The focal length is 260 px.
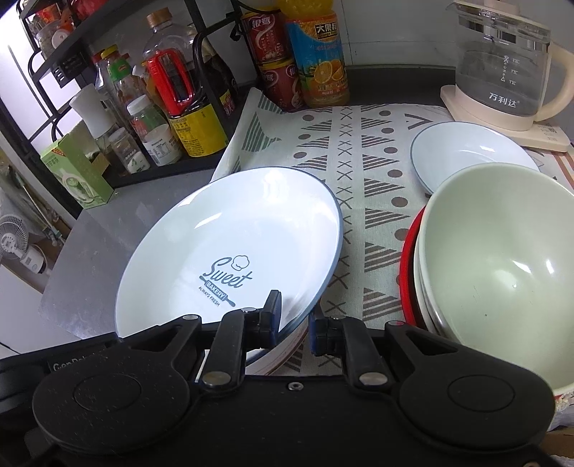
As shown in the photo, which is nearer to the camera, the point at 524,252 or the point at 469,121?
the point at 524,252

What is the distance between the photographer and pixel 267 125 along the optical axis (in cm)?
39.5

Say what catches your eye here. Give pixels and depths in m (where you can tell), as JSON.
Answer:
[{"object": "red bowl", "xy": [407, 273], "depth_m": 0.142}, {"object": "small bakery plate", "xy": [466, 155], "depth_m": 0.281}, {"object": "glass kettle", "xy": [502, 72]}, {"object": "patterned cloth", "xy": [359, 180], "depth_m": 0.302}, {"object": "pale green bowl", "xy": [502, 259], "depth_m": 0.170}]

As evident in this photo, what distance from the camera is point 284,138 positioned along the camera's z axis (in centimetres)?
38.3

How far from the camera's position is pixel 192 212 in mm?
231

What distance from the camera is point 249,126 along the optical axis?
0.357 m

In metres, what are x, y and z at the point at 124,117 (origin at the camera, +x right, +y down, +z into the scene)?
(-0.302, -0.208, 0.368)

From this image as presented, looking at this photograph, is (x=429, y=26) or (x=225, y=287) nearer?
(x=225, y=287)

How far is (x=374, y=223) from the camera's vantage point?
26.0cm

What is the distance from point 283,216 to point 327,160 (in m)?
0.157

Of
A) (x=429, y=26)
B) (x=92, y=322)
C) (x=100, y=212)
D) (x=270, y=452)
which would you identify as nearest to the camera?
(x=270, y=452)

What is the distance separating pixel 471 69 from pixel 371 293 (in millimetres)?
327

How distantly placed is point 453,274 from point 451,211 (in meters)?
0.047

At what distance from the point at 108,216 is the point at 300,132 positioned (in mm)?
373

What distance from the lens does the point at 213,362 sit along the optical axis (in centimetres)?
6.2

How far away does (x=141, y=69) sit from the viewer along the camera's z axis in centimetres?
29.8

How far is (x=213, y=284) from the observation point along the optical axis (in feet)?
0.659

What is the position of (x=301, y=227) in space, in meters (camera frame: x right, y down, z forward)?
(0.005, -0.006, 0.193)
